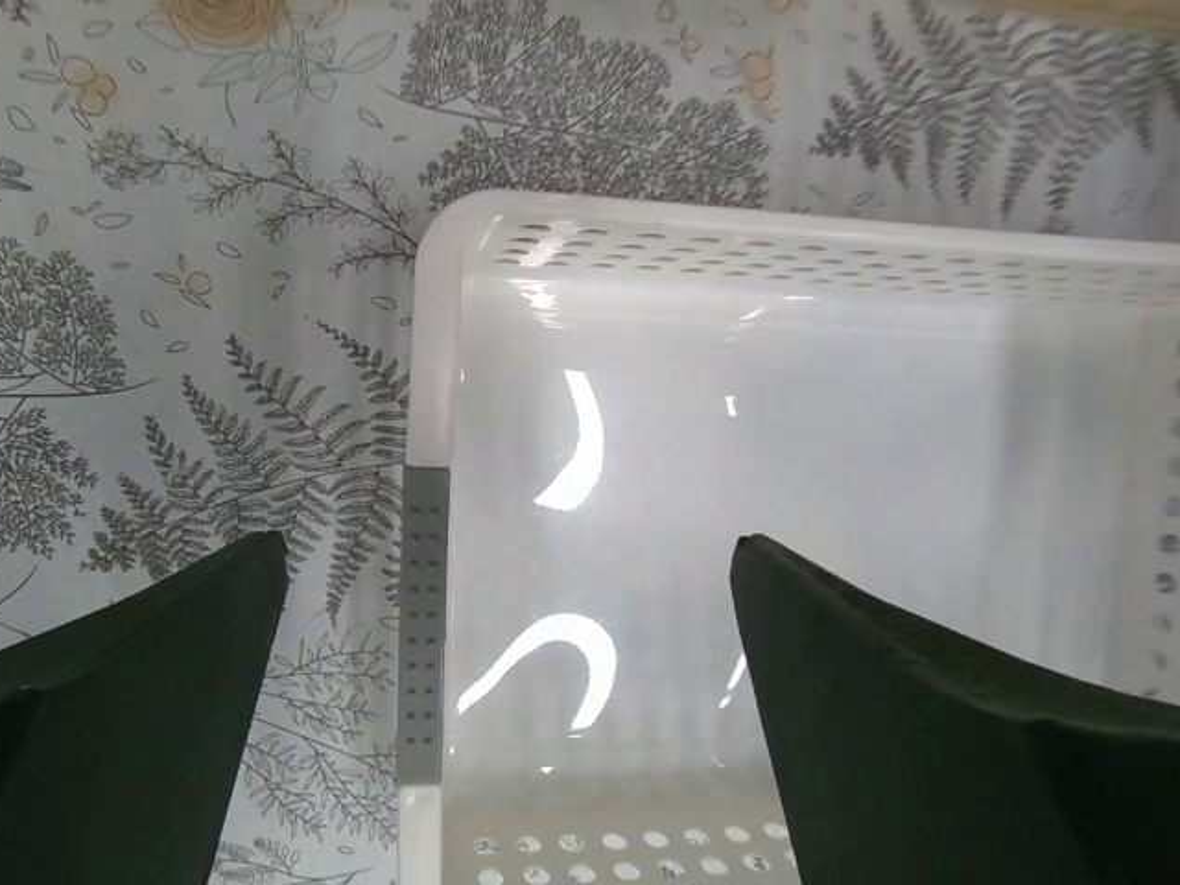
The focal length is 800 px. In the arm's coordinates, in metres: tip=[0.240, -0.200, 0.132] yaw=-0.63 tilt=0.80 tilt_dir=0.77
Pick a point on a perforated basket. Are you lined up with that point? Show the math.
Perforated basket: pixel (981, 410)
Where the gripper would land if lowered vertically: (452, 475)
Gap right in the image ≈ 0.200 m
Gap up in the image ≈ 0.021 m
Image right, in the arm's axes = (cos(yaw), sin(yaw)) = (cos(-0.63), sin(-0.63)) = (0.808, -0.589)
Image up, in the arm's axes = (-sin(yaw), cos(yaw)) = (0.589, 0.808)
Move = gap right * image right + gap up * image up = 0.200 * (0.808, -0.589) + 0.021 * (0.589, 0.808) = (0.174, -0.101) m
Target = tip + move = (0.240, -0.200) + (0.174, -0.101) = (0.414, -0.301) m
Distance to move = sqrt(0.174^2 + (-0.101)^2) = 0.201 m
Lined up (within 0.02 m)? 0.201 >= 0.02, so no
